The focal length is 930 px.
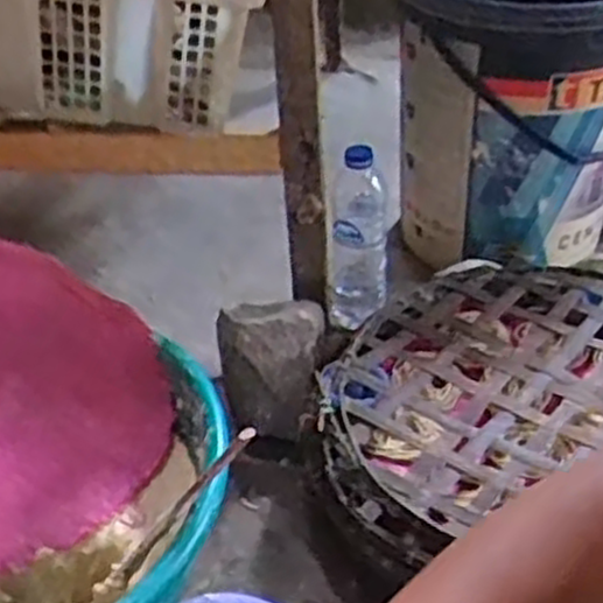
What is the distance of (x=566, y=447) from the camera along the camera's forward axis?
2.680 feet

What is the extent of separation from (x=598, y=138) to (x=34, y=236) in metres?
0.79

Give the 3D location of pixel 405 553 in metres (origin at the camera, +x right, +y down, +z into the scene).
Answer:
(0.084, 0.204, 0.748)

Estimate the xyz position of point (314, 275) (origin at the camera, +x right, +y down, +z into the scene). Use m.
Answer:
(0.015, -0.030, 1.098)

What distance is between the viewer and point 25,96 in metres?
0.95

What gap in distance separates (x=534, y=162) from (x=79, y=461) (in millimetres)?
613

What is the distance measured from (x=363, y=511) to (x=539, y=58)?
0.56m

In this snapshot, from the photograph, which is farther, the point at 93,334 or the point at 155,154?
the point at 155,154

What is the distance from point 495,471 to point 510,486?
0.074 ft

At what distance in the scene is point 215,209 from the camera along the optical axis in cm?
133.8

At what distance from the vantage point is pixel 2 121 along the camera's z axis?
3.222 feet

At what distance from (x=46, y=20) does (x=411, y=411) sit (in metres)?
0.50

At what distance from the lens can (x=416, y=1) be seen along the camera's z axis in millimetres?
1015

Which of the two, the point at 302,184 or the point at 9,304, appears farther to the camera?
the point at 302,184

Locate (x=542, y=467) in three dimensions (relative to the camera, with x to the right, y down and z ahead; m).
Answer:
(0.210, 0.144, 0.803)

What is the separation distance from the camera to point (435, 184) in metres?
1.17

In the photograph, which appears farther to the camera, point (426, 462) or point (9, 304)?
point (9, 304)

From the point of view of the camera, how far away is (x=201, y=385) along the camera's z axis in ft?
2.67

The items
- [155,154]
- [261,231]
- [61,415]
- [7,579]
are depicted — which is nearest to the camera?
[7,579]

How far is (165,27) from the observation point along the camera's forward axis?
88.5cm

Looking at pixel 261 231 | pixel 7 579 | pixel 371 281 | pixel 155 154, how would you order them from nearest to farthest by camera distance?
pixel 7 579
pixel 155 154
pixel 371 281
pixel 261 231

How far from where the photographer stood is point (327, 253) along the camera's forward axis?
1088mm

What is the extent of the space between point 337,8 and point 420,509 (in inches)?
46.79
